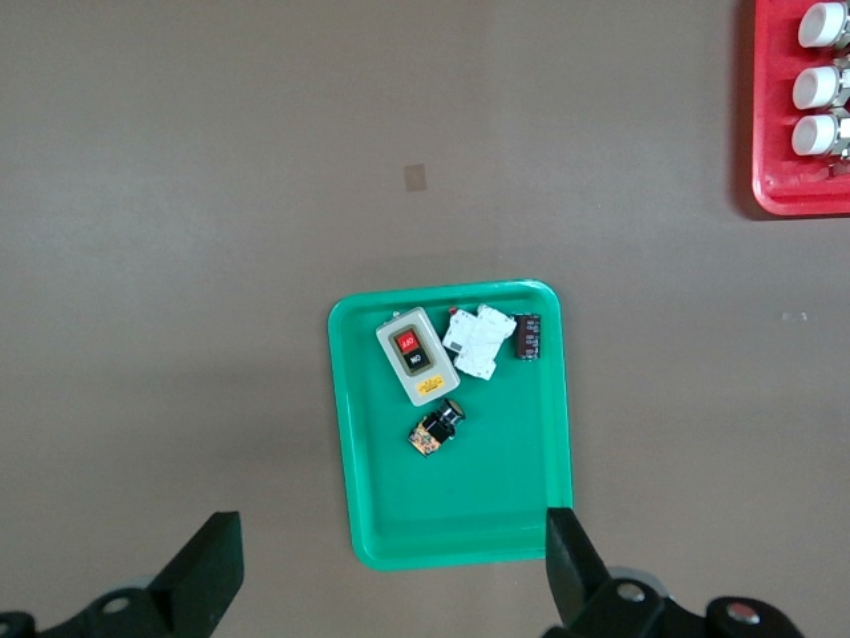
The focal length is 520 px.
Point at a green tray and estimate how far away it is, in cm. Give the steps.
Location: (468, 504)
Edge pixels: (441, 287), (465, 563)
Apparent span = sqrt((465 - 441)**2 + (563 - 287)**2) = 277 px
True span ~ 33.1 cm
Distance from the camera = focal length * true span / apparent span = 520 * 33.1 / 277 = 62.1 cm
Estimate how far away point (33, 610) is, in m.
0.654
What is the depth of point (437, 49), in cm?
58.0
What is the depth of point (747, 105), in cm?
58.5
